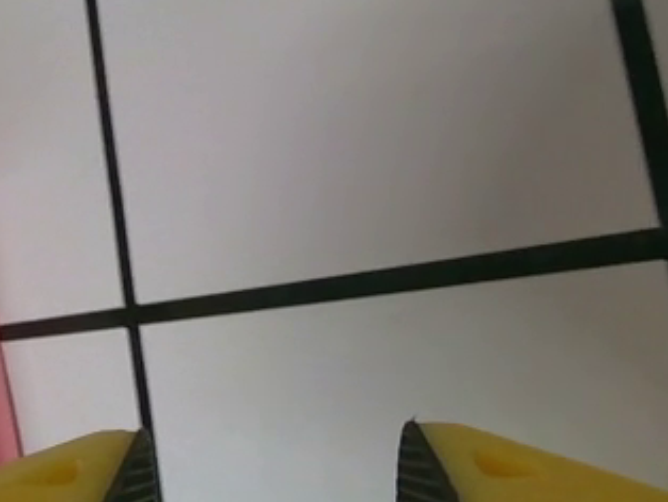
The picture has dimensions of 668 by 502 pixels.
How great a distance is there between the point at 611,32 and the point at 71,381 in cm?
12.5

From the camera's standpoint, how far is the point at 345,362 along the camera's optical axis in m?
0.135

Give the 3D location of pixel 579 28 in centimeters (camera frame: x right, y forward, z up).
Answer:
(3.2, 11.0, 2.9)

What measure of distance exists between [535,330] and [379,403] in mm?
28

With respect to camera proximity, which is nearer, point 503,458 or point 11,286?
point 503,458

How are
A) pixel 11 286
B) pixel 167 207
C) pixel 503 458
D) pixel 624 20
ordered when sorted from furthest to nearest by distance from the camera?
pixel 11 286 > pixel 167 207 > pixel 624 20 > pixel 503 458

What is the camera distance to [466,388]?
12.4 cm

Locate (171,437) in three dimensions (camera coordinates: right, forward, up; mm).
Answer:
(-30, 159, -34)

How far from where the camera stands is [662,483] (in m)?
0.110

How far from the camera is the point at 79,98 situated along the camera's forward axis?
167mm

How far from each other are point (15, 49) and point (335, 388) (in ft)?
0.346

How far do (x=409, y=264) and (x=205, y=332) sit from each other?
44mm

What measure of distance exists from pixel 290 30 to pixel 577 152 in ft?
0.169

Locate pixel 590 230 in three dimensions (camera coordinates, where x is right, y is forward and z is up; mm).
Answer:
(33, 112, 3)

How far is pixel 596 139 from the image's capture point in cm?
11.1

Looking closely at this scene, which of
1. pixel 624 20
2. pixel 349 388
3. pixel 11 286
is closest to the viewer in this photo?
pixel 624 20

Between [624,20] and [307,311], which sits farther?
[307,311]

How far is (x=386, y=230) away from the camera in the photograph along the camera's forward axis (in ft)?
0.424

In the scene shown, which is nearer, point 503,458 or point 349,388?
point 503,458

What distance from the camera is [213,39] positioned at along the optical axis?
146mm

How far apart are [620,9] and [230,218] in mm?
72

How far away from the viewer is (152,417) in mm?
161

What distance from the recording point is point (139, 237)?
160 millimetres
